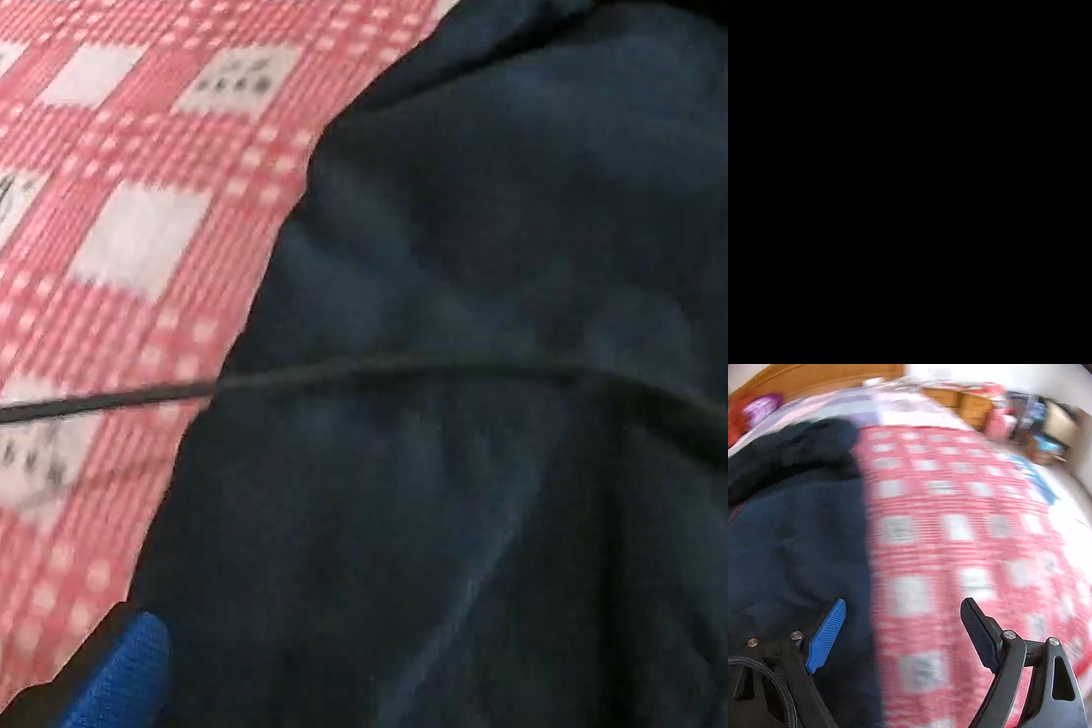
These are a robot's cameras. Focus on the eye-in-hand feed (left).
i need the depth for the dark blue jacket at x=721, y=308
Answer in centimetres. Roughly is fine. Digits only. 12
i need the depth for the spot at x=295, y=617
Answer in centimetres. Roughly is fine. Digits only. 11
i need the depth for the spot at x=545, y=572
Answer in centimetres. Roughly is fine. Digits only. 10
i need the depth for the spot at x=27, y=49
Answer in centimetres. Roughly is fine. Digits only. 22
i need the depth for the spot at x=148, y=107
Answer in centimetres. Roughly is fine. Digits only. 19
